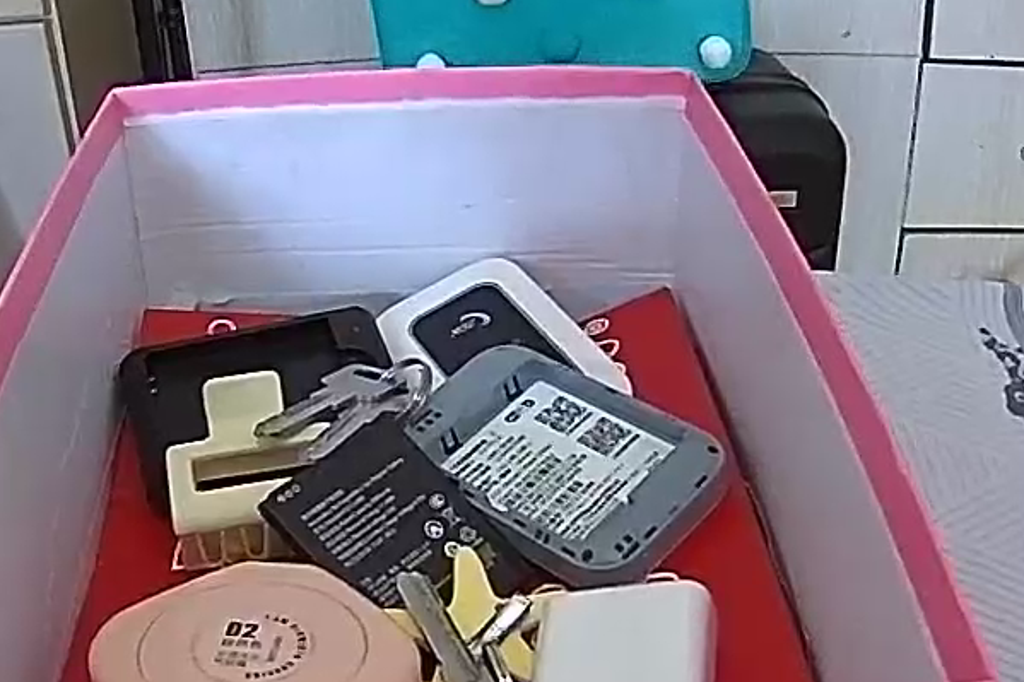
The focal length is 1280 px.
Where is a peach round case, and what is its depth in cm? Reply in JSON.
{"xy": [233, 657], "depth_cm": 30.5}
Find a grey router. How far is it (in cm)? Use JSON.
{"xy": [583, 460], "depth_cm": 37.0}
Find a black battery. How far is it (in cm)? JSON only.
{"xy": [370, 511], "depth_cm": 35.5}
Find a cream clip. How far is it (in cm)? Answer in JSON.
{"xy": [233, 452], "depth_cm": 38.1}
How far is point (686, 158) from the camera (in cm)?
42.3
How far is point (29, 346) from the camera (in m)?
0.337
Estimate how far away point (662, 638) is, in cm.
29.1
